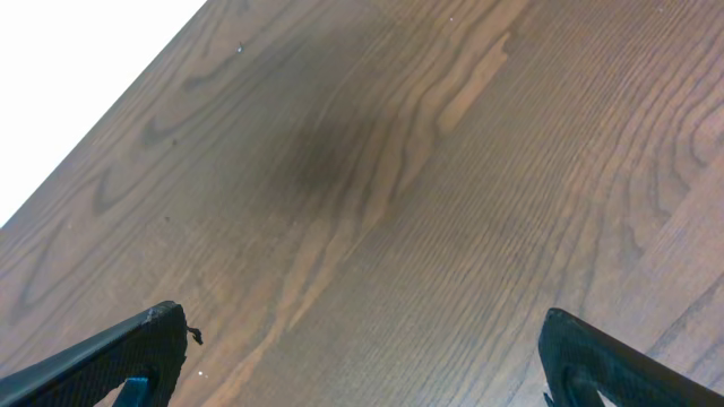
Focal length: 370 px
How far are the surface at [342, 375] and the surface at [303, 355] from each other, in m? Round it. Approximately 0.04 m
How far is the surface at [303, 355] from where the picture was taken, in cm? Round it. Approximately 31 cm
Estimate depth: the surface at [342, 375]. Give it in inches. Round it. Approximately 12 in
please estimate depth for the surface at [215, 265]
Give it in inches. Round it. Approximately 14 in
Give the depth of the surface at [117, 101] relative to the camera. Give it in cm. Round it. Approximately 44 cm
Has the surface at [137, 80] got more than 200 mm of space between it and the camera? Yes
